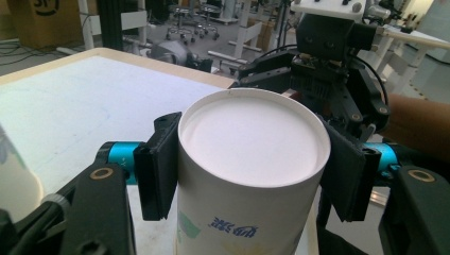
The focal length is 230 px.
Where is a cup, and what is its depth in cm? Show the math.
Pixel: (255, 139)
Opposite edges: (178, 170), (320, 175)
Apparent size = sqrt((320 - 178)^2 + (175 - 170)^2) = 142 px
True size: about 5.0 cm
Depth = focal length * true size / apparent size = 230 * 5.0 / 142 = 8.1 cm
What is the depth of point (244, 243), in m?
0.082
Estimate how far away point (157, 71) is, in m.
0.535
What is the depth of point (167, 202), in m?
0.083
